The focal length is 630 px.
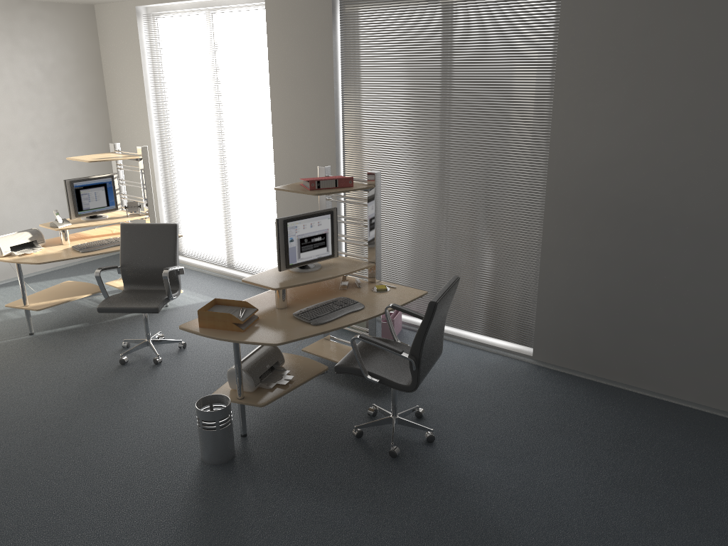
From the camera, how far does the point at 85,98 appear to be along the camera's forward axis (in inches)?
295

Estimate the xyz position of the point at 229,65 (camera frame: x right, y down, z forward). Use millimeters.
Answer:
(-1390, -2150, 6540)

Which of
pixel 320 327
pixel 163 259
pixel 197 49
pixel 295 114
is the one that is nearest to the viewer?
pixel 320 327

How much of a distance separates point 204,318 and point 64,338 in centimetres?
239

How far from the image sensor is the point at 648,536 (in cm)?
321

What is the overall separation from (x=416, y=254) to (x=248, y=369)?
82.0 inches

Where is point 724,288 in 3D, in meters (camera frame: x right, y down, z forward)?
(2.34, 0.10, 4.09)

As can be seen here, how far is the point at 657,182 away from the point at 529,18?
146 centimetres

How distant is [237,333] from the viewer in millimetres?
3876

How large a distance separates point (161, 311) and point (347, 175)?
89.8 inches

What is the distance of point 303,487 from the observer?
3.61m

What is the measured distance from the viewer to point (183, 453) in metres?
3.94

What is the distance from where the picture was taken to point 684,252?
4182 millimetres

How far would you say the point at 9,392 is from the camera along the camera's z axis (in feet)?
15.5

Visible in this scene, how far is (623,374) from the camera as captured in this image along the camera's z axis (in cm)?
465

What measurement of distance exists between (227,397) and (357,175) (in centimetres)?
262

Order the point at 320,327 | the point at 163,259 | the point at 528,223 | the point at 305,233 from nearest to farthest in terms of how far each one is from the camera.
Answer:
the point at 320,327
the point at 305,233
the point at 528,223
the point at 163,259

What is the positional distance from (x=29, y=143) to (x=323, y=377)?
4.66 meters

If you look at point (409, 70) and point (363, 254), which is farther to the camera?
point (363, 254)

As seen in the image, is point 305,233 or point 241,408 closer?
point 241,408

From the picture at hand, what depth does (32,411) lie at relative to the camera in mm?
4442

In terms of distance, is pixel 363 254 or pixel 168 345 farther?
pixel 363 254

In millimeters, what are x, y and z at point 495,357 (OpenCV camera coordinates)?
(1081, 696, 5166)
